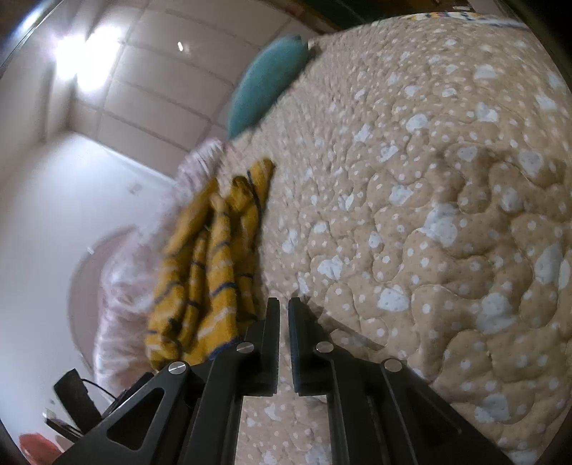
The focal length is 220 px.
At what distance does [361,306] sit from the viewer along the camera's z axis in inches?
3.73

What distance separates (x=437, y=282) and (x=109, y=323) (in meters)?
0.887

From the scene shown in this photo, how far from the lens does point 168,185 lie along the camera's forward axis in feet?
6.900

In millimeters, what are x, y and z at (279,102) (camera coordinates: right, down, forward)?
(-10, -392, 508)

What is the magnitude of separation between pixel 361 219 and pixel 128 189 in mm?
2355

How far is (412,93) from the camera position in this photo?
0.104 meters

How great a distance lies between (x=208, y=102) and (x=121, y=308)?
6.140 feet

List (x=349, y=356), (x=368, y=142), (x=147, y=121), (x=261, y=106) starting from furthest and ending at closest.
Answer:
(x=147, y=121), (x=261, y=106), (x=368, y=142), (x=349, y=356)

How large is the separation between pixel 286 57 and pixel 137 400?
0.687 meters

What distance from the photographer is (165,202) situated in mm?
802

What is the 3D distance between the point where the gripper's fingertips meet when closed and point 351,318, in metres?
0.045

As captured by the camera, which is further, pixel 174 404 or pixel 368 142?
pixel 368 142

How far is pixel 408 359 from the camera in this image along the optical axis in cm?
6.5

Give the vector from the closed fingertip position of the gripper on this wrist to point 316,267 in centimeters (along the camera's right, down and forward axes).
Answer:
(1.9, -2.4, 0.3)

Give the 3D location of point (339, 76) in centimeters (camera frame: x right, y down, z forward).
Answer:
(7.7, -22.8, 22.4)

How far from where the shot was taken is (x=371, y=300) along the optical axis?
0.300 ft

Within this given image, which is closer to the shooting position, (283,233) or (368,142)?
(368,142)

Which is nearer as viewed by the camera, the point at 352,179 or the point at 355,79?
the point at 352,179

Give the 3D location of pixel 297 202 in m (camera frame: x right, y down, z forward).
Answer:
(0.012, -0.037, 0.184)

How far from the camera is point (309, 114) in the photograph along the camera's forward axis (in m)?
0.260

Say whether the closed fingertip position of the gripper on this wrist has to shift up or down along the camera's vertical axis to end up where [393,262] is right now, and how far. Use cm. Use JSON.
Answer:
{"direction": "up", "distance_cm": 2.9}

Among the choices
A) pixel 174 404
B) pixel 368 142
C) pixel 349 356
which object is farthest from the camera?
pixel 368 142

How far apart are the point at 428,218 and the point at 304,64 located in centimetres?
63.5

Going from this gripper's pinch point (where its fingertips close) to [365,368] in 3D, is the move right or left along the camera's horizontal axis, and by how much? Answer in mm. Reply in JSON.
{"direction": "right", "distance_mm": 29}

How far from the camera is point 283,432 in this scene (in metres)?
0.092

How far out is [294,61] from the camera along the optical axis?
1.461 ft
